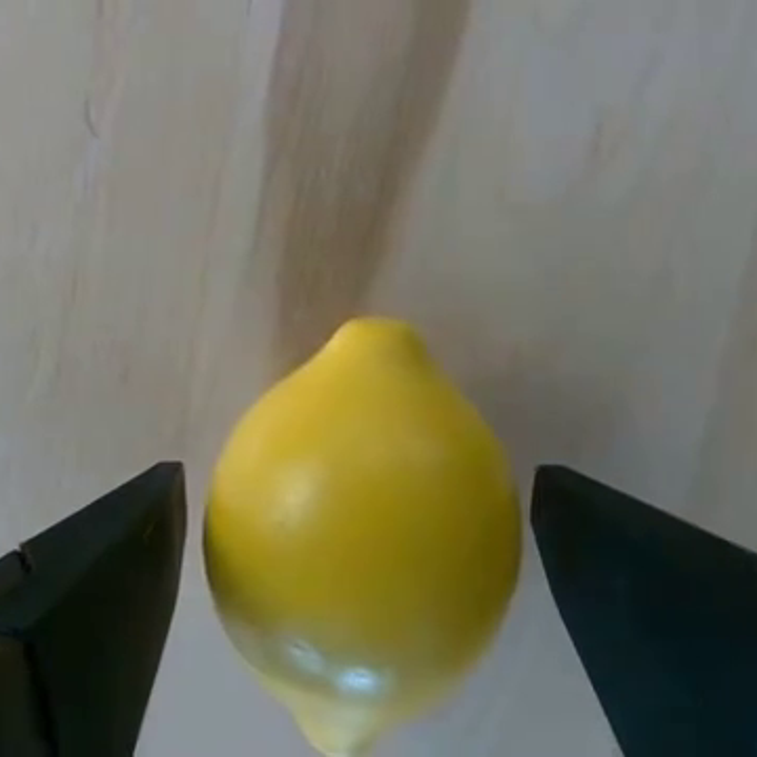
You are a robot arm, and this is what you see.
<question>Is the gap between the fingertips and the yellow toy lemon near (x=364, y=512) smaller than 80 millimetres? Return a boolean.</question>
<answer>True</answer>
